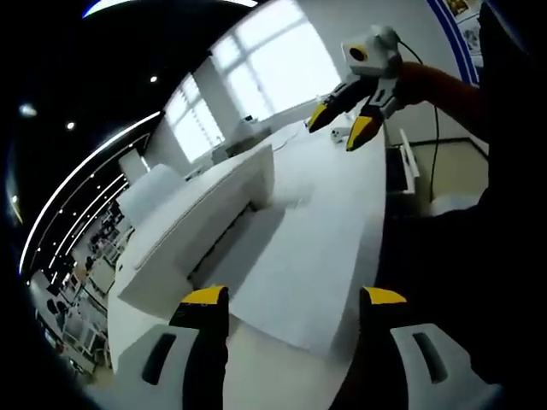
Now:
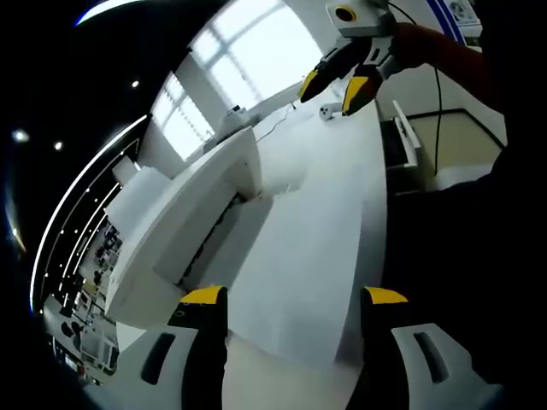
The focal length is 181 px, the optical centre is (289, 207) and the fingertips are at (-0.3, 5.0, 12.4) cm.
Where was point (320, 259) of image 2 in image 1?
[324, 265]
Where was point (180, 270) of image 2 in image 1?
[191, 266]
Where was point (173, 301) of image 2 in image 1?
[183, 292]
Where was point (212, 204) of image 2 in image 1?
[227, 211]
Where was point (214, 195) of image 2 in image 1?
[231, 203]
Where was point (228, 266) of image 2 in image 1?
[239, 266]
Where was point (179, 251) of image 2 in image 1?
[193, 248]
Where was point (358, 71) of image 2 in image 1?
[364, 111]
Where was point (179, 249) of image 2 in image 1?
[193, 247]
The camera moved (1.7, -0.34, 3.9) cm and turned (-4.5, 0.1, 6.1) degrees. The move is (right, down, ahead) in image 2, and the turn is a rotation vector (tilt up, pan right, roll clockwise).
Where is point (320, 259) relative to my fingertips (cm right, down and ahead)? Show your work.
In image 1: (324, 265)
Lens distortion: small
With the camera's turn undone = (324, 265) rotated by (4.5, -0.1, -6.1) degrees = (328, 246)
Disparity in y = 246 - 259 = -13 px
Pixels from centre = 246 - 207 = 39 px
Depth = (focal length × move down - pixels from centre × move ahead) / disparity = (181 × (-0.34) - 39 × 3.9) / (-13) = (-61.54 - 152.1) / (-13) = -213.64 / (-13) = 16.4 cm
Right of the camera ≈ 3.0 cm
Down from the camera ≈ 5.0 cm
Offset = (right, down, depth) - fingertips = (3.0, 5.0, 16.4) - (-0.3, 5.0, 12.4) = (3.3, 0.0, 4.0) cm
Between the fingers? no
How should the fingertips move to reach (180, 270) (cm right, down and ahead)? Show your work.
In image 1: (191, 266)
Lens distortion: too large to triangulate
Depth by eye ≈ 26.5 cm
Right of the camera ≈ -19.5 cm
Down from the camera ≈ 11.3 cm
Offset = (right, down, depth) - fingertips = (-19.5, 11.3, 26.5) - (-0.3, 5.0, 12.4) = (-19.2, 6.3, 14.1) cm
Between the fingers? no
